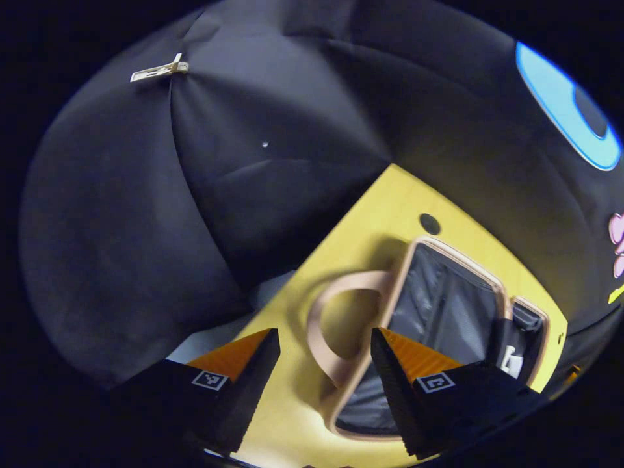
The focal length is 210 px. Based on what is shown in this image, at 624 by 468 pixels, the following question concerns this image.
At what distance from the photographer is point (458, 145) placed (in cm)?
30.3

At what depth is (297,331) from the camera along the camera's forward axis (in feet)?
0.73

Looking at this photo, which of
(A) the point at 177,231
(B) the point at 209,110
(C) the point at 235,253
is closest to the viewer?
(B) the point at 209,110

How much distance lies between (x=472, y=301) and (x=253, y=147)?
47.9 cm

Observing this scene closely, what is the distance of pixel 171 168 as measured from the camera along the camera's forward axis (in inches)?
10.95

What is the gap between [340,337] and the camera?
225 millimetres

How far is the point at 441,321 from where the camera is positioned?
0.686ft

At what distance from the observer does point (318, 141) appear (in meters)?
0.41

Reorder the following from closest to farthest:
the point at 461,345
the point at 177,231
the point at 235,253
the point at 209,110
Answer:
the point at 461,345, the point at 209,110, the point at 177,231, the point at 235,253

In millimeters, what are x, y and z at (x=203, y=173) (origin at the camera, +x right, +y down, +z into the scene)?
(-202, -125, 339)

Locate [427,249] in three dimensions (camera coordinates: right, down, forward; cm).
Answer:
(15.4, 2.4, 25.3)

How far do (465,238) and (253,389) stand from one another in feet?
1.60

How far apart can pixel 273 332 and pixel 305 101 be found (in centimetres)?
40.1

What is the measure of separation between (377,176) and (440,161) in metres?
0.17

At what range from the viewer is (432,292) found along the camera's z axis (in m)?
0.23

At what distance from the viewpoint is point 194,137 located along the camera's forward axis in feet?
0.91

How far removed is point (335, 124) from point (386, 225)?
256mm

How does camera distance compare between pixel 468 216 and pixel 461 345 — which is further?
pixel 468 216

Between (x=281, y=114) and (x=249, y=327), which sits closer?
(x=249, y=327)

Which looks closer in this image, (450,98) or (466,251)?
(450,98)

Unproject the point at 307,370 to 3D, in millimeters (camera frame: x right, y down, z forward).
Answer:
(-10, 176, 194)

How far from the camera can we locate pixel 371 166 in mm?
482

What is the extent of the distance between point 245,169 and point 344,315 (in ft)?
1.13
